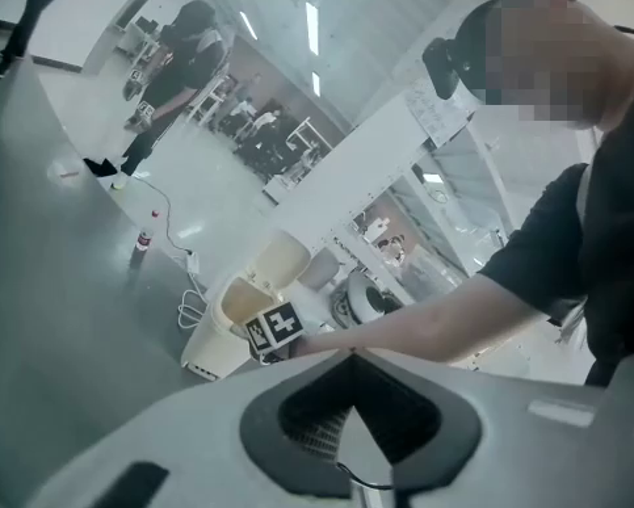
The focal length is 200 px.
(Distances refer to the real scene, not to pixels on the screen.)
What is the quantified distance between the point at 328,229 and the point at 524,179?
2.605 m

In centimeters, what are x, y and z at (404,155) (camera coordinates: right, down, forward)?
(34.7, -40.5, 70.3)

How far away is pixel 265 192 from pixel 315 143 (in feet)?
7.582

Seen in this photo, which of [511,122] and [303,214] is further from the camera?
[511,122]

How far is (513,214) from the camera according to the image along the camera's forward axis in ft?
2.864

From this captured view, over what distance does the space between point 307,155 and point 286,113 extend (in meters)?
1.353

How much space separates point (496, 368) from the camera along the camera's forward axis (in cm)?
262.8

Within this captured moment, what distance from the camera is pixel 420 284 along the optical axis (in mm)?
1250

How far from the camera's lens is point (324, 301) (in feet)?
3.961

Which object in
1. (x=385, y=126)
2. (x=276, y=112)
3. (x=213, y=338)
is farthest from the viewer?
(x=276, y=112)

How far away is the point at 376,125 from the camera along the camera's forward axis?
2.149 feet

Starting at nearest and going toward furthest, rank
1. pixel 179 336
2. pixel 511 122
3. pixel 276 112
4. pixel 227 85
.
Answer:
1. pixel 179 336
2. pixel 511 122
3. pixel 227 85
4. pixel 276 112

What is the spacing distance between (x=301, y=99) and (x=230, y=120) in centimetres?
201.3

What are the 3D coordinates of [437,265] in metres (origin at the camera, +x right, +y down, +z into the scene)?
(0.854, 0.086, 1.244)

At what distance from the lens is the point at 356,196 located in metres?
0.773

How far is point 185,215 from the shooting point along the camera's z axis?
6.127ft

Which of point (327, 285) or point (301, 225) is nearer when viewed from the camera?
point (301, 225)

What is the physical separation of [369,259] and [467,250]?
66.4 cm

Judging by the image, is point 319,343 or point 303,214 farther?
point 303,214

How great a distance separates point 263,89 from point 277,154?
1920mm

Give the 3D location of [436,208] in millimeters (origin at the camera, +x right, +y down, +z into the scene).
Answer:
(593, -235, 867)

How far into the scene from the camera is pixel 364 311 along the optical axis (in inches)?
42.53

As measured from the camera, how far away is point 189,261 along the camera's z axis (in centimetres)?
136.9
